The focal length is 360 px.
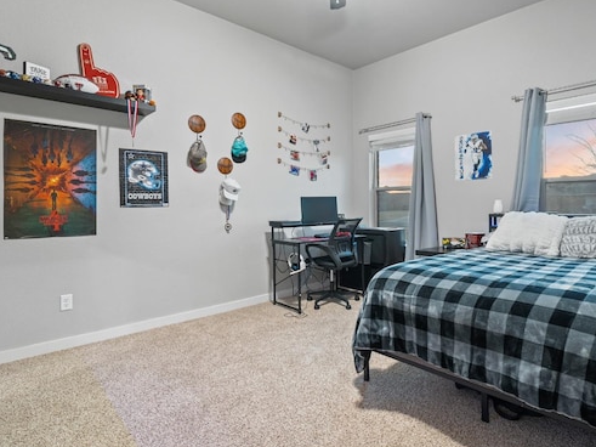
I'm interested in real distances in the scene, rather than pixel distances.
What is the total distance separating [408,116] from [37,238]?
3783 millimetres

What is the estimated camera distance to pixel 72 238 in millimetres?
2901

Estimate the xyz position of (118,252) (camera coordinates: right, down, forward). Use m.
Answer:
(-1.45, 0.23, 3.11)

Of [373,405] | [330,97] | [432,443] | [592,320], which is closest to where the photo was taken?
[592,320]

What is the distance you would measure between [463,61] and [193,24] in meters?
2.75

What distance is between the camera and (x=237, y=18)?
3640 millimetres

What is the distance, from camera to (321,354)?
2.60 m

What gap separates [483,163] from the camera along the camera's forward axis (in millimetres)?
3589

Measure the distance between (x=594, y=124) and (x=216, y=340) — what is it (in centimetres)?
365

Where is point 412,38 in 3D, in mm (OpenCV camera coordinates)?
(1272, -2053, 3900)

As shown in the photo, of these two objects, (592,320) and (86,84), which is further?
(86,84)

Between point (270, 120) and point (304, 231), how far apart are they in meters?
1.33

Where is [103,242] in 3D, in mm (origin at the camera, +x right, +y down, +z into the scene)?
(-1533, 145, 3040)

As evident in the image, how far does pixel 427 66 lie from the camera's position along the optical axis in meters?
4.02

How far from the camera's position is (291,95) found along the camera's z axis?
4.25 m

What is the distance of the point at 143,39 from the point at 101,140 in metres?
0.96

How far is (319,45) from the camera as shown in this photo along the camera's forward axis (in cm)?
415

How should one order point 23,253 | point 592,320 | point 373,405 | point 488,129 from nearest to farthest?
point 592,320 < point 373,405 < point 23,253 < point 488,129

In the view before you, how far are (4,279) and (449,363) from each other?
9.45 ft

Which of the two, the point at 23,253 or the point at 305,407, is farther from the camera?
the point at 23,253

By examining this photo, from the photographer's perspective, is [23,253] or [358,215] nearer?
[23,253]

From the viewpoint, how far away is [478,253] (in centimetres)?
255

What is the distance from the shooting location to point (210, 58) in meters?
3.59
